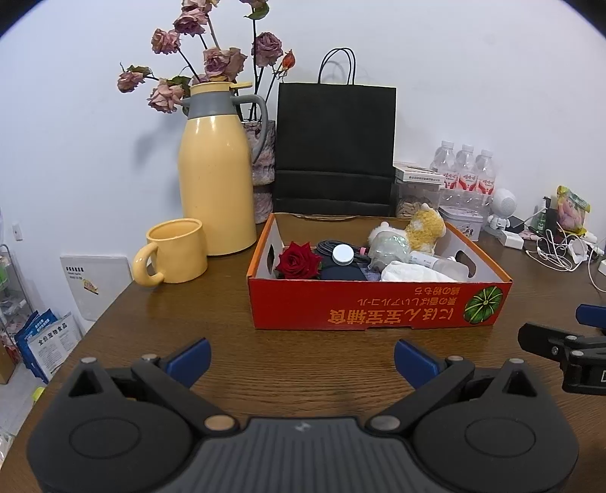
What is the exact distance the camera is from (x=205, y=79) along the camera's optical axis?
0.41 metres

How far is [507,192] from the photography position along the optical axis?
59.5cm

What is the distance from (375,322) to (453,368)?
0.767 ft

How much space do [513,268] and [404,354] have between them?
0.53 meters

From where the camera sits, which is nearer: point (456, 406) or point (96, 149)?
point (456, 406)

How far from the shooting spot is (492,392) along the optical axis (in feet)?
0.21

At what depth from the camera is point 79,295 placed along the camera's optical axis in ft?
3.08

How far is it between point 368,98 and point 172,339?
556 millimetres

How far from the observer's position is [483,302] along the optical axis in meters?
0.30

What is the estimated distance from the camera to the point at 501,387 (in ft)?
0.22

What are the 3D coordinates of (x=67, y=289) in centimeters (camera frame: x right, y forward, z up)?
(-106.1, 93.7, -6.8)

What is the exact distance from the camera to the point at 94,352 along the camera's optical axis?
26.7cm

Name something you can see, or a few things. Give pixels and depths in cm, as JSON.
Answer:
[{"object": "red box", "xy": [379, 303], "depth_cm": 29.9}, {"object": "table", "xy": [227, 341], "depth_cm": 30.5}]

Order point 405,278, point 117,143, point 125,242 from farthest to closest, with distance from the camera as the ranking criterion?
1. point 125,242
2. point 117,143
3. point 405,278

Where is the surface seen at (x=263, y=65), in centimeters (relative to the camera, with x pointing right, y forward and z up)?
(-7.5, 42.0, 39.1)

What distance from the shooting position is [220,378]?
258mm

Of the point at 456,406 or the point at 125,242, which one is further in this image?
the point at 125,242

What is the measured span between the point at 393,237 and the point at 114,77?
2.953ft
